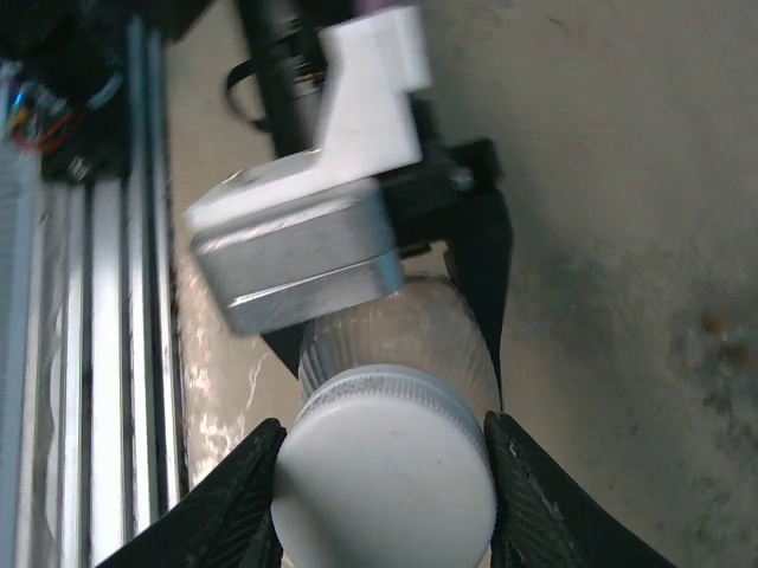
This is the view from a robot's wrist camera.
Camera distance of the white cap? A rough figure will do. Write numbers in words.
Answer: Eight centimetres.
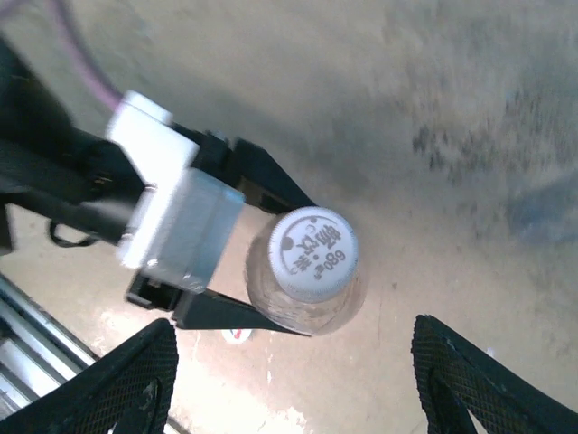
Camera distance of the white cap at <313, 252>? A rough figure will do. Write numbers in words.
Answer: Eleven centimetres.
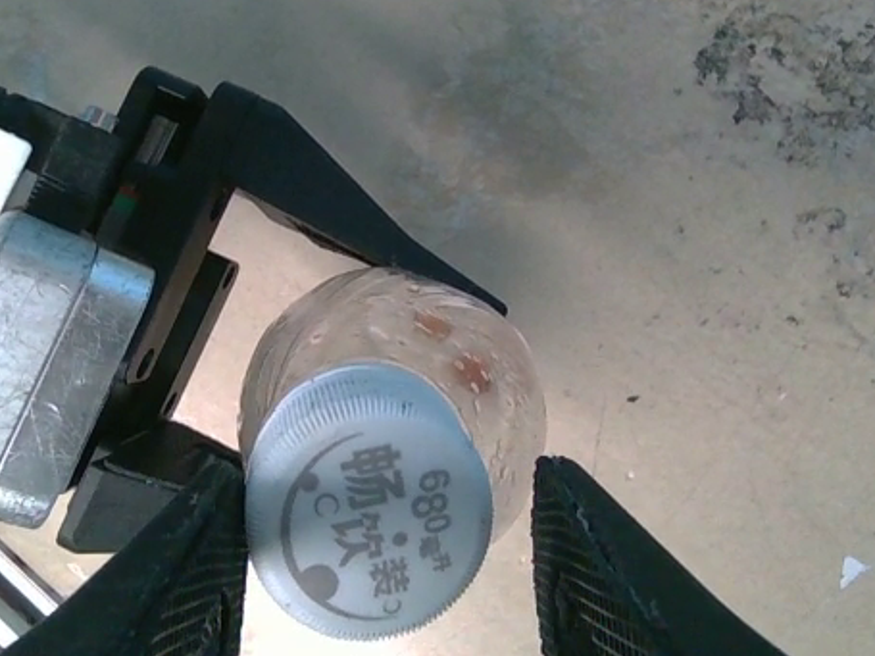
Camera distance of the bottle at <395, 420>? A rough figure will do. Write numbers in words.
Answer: Nine centimetres.
